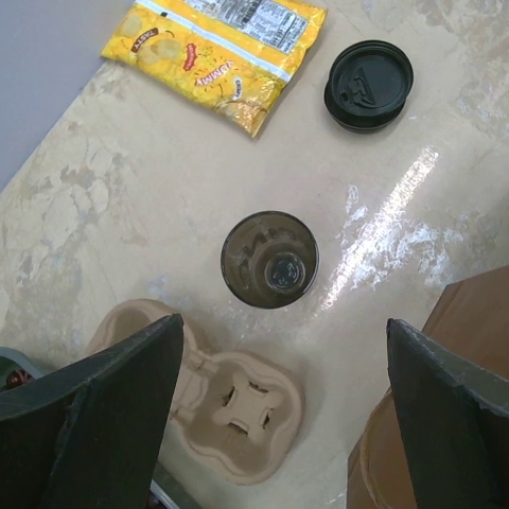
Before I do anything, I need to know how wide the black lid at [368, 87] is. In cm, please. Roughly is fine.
9 cm
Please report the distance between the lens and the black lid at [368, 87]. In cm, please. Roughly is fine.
46 cm
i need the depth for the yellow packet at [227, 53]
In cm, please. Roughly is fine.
49 cm
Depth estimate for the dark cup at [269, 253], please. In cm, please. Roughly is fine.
46 cm
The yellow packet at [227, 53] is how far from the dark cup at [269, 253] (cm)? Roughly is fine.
25 cm
